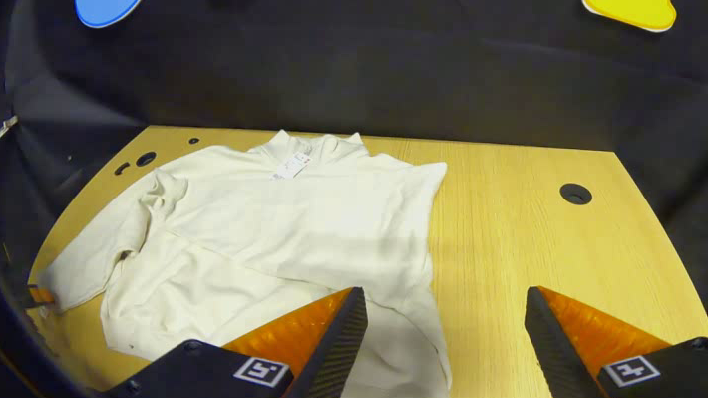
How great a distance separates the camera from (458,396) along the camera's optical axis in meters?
0.237

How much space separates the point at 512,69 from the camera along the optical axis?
1.249ft

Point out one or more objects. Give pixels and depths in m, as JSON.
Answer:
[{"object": "wooden table", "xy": [527, 249], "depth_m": 0.351}, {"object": "cream long-sleeved garment", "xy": [277, 218], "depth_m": 0.433}]

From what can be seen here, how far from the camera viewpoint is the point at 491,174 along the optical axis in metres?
0.471

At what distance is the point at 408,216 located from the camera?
39.3 cm

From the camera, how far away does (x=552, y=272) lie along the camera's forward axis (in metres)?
0.317

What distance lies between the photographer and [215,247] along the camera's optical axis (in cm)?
39.6

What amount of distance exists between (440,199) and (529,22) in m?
0.311

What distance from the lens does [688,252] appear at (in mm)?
407

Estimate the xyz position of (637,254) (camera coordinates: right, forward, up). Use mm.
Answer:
(364, 295, -104)

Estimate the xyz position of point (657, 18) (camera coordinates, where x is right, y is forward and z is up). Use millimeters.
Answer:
(411, 220, 284)

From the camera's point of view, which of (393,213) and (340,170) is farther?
(340,170)

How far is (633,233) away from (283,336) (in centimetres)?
46.3

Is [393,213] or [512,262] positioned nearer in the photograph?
[512,262]

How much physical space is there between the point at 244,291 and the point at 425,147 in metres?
0.399

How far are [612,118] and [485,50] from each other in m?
0.286

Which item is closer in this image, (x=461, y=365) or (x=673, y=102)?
(x=461, y=365)

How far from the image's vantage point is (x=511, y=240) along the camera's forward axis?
367 millimetres
